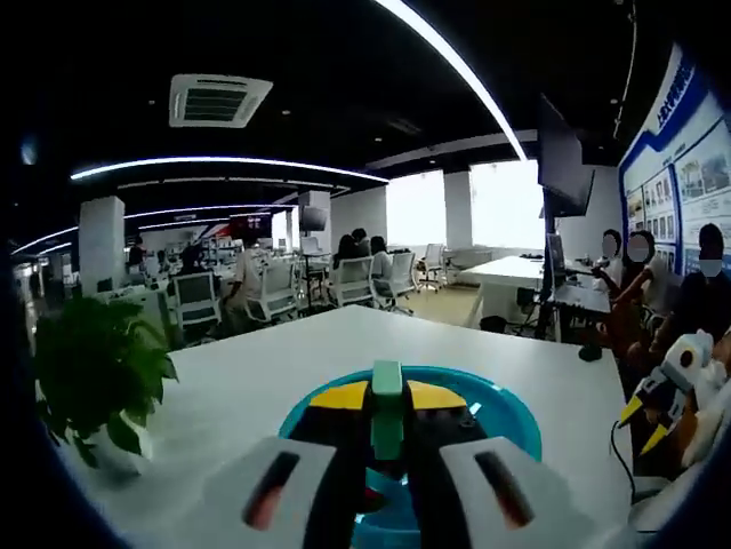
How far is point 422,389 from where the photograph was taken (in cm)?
10.6

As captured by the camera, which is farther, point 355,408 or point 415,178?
point 415,178

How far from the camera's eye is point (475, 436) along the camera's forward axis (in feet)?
0.215

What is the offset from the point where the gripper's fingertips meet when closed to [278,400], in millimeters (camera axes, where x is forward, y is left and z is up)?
(333, 230, -225)

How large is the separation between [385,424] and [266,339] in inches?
32.72

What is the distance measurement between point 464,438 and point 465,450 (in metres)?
0.010

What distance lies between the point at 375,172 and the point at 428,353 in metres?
5.416

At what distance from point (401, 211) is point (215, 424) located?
565.7cm

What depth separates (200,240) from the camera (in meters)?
4.865

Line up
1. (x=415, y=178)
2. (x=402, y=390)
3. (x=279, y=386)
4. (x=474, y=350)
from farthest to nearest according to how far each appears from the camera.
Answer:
(x=415, y=178) → (x=474, y=350) → (x=279, y=386) → (x=402, y=390)

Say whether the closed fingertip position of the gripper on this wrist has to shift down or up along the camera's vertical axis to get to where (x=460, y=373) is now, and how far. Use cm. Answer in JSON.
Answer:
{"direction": "down", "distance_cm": 4.7}

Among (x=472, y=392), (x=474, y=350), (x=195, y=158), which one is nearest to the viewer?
(x=472, y=392)

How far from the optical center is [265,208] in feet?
19.638

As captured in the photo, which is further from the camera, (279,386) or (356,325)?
(356,325)

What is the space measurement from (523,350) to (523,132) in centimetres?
383.1

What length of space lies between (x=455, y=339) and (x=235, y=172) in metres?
5.328

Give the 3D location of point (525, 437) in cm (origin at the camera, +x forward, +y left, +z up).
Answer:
(12.3, -10.5, -11.5)

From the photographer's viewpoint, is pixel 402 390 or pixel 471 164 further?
pixel 471 164

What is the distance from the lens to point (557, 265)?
0.825 m

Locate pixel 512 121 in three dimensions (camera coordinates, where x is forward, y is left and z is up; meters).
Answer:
(2.625, -1.947, 2.326)

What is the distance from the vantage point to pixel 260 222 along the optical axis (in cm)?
302.1

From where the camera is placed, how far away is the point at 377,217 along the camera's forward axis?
19.159 feet

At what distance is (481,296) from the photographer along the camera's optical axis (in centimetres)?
221.9

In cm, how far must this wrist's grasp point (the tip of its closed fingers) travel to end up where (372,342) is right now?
68.2

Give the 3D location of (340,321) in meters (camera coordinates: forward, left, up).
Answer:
(0.990, 0.169, -0.182)

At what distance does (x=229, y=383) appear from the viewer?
496 mm

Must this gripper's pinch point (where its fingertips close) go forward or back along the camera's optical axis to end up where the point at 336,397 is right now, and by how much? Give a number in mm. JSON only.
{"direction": "back", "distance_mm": 27}
